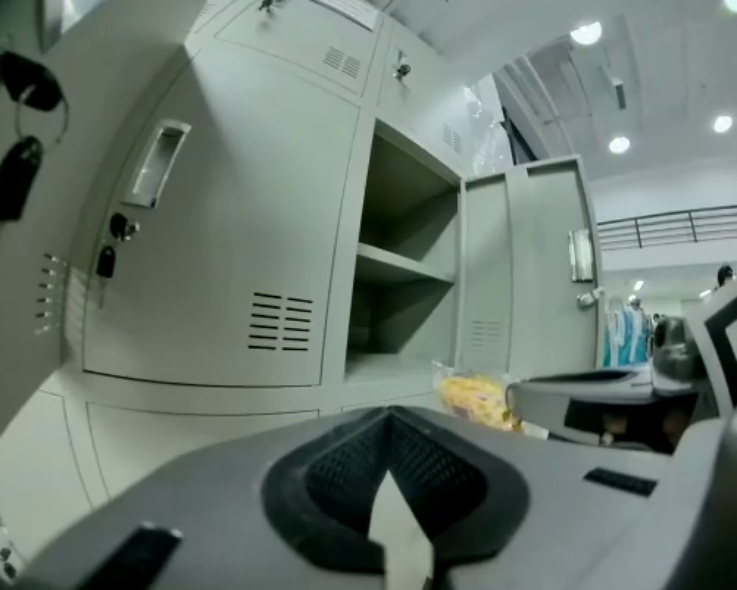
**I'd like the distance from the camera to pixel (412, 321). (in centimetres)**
59.4

